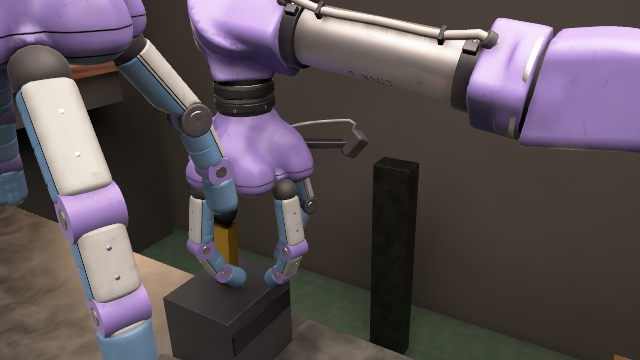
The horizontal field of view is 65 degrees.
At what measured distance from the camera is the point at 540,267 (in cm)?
172.8

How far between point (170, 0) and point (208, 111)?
208.5 cm

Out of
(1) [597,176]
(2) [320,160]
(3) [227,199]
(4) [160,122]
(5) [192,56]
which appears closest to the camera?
(3) [227,199]

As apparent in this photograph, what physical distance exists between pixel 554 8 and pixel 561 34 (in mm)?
1276

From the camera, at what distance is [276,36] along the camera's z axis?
0.419 m

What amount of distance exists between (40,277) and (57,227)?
0.201 meters

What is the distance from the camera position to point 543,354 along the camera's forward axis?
5.894 ft

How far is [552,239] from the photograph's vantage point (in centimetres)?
167.3

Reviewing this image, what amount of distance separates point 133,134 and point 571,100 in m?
2.263

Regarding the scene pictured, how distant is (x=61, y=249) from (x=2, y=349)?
0.289 meters

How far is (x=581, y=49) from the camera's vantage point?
0.308 metres

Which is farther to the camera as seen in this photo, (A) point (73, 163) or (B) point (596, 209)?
(B) point (596, 209)

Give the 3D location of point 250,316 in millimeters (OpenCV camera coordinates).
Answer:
(-88, 172, 640)

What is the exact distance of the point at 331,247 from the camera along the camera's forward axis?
2195 mm

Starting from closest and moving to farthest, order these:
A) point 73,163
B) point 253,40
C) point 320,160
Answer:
point 73,163 < point 253,40 < point 320,160

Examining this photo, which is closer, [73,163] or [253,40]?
[73,163]

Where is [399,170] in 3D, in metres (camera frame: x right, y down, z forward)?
(0.238, -0.028, 1.517)

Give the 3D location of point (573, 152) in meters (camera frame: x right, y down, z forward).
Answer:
(0.772, -0.084, 1.545)

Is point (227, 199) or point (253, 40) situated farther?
point (253, 40)

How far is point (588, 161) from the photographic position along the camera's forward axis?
5.024 feet

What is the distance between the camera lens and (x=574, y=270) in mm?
1670

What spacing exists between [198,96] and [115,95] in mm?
501

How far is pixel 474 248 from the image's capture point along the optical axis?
1.835 m
